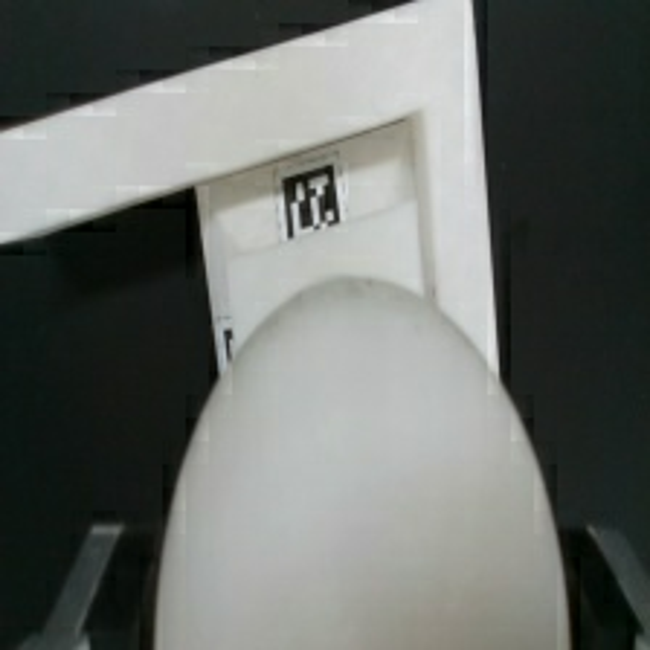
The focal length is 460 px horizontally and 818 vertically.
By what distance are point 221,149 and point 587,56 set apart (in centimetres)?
15.0

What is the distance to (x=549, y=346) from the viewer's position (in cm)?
20.1

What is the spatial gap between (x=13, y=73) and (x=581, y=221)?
0.236 metres

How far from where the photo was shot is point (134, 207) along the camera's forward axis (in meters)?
0.188

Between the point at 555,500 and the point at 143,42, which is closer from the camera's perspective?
the point at 143,42

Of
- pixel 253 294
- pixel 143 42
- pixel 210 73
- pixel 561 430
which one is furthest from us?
pixel 561 430

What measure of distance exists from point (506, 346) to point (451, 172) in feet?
0.200

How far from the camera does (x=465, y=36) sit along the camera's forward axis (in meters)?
0.160

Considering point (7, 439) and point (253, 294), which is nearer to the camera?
point (253, 294)

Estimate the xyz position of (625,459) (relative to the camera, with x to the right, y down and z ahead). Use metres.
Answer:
(0.133, 0.036, 0.207)

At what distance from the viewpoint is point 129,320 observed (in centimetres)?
19.2

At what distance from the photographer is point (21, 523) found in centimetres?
19.8

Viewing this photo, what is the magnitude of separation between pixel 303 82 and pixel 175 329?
0.081 metres

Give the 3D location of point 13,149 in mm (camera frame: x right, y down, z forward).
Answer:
(-108, -33, 156)

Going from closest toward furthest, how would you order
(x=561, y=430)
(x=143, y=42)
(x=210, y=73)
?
(x=210, y=73)
(x=143, y=42)
(x=561, y=430)

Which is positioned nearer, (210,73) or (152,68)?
(210,73)

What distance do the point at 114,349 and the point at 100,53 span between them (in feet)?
0.220

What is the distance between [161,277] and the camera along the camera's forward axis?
0.191m

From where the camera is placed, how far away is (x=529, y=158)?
0.633 feet

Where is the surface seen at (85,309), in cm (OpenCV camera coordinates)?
(-10.1, -0.3, 19.1)

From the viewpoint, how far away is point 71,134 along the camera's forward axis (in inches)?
6.19

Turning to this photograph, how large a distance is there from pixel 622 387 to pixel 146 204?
0.689 feet

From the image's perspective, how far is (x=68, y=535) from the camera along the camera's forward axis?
0.199 m
